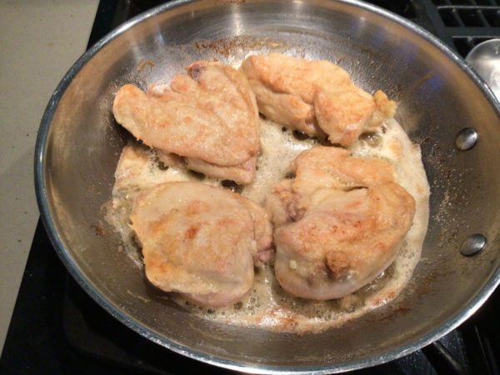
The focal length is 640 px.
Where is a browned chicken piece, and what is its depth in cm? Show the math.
Position in the image: (314, 97)
Edge pixels: (241, 68), (391, 117)
Span in pixels = sqrt((391 - 241)^2 + (117 - 68)^2) = 158 px
True span ≈ 10.5 cm
Depth = focal length * true span / span in pixels = 640 * 10.5 / 158 = 42.5 cm
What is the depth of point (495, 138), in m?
0.410
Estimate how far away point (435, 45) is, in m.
0.432
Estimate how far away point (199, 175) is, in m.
0.430
